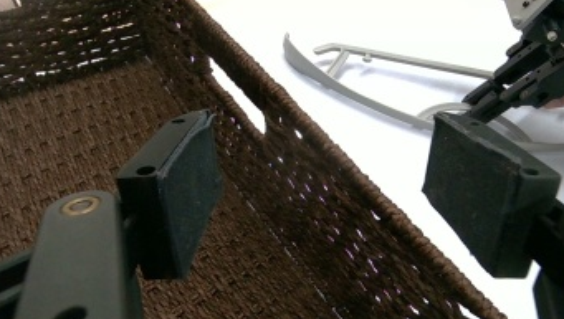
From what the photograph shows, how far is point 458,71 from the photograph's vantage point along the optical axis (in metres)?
0.41

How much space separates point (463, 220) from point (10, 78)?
369 mm

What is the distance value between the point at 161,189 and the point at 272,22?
0.41 m

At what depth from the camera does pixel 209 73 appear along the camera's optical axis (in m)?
0.27

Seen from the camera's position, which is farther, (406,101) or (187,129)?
(406,101)

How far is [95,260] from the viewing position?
6.3cm

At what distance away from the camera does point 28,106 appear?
31.9 centimetres

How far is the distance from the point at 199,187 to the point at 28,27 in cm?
30.2

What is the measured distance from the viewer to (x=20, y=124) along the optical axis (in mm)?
304

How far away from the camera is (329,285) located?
8.95 inches

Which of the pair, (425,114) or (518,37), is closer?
(425,114)

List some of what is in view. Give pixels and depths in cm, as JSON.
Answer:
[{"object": "basket", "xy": [349, 220], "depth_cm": 17.6}]

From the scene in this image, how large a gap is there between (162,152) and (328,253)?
146 mm

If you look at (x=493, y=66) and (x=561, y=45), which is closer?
(x=561, y=45)

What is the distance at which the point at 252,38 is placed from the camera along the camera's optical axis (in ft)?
1.38

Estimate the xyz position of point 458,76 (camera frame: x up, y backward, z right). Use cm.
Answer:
(9.9, -41.8, 21.1)

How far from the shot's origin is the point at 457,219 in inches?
3.84

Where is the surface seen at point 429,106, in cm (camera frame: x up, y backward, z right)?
(5.6, -37.5, 15.7)
